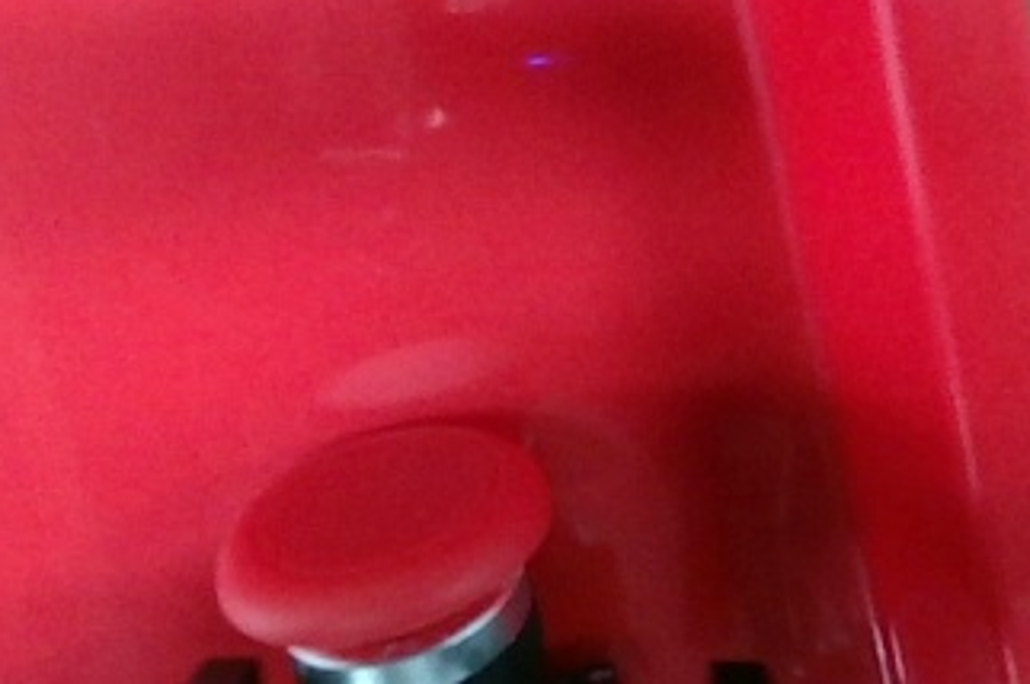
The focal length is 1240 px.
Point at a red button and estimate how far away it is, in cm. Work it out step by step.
Pixel: (388, 554)
Edge pixels: (217, 585), (550, 508)
Apparent size = sqrt((550 - 217)**2 + (585 - 508)**2) = 342 px
True size ~ 4.0 cm
Depth = focal length * true size / apparent size = 1240 * 4.0 / 342 = 14.5 cm
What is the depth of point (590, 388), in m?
0.154
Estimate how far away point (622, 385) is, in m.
0.154
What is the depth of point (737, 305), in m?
0.151
